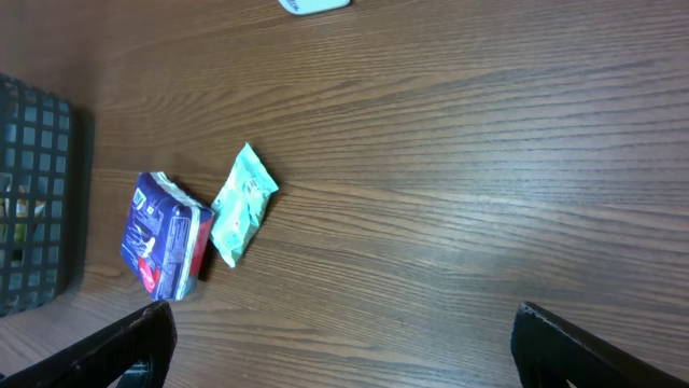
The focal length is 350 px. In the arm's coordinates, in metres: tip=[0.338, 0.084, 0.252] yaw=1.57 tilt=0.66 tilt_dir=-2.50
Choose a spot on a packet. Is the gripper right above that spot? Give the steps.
Packet: at (240, 203)
Spot straight below the gripper: (458, 251)
Error right in the image: about -0.248 m
Error up in the image: about 0.049 m
Image right, in the arm's axes = (cos(yaw), sin(yaw)) = (cos(1.57), sin(1.57)) = (0.001, 1.000)
Image up, in the arm's axes = (-sin(yaw), cos(yaw)) = (-1.000, 0.001)
Move = error right * image right + error up * image up = -0.248 * (0.001, 1.000) + 0.049 * (-1.000, 0.001) = (-0.049, -0.248) m
New position = tip + move = (0.338, 0.084) + (-0.049, -0.248) = (0.289, -0.164) m
Length of the move = sqrt((-0.049)^2 + (-0.248)^2) = 0.253 m
Lined up (within 0.02 m)? 0.253 >= 0.02, so no
